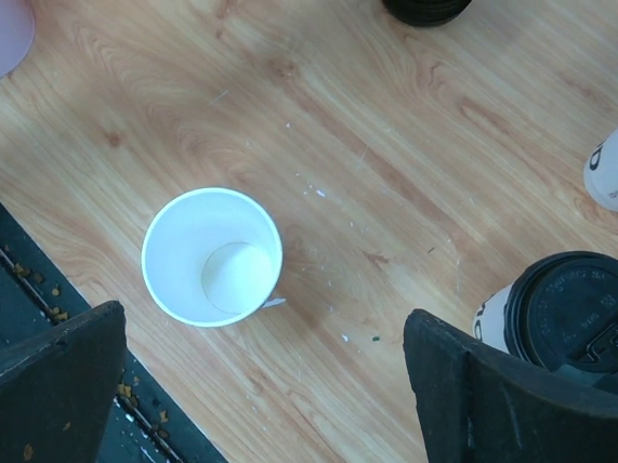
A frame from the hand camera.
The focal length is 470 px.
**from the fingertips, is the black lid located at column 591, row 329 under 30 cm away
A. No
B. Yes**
B

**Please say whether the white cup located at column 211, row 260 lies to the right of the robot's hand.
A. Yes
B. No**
B

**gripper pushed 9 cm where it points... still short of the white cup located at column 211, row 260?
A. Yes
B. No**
A

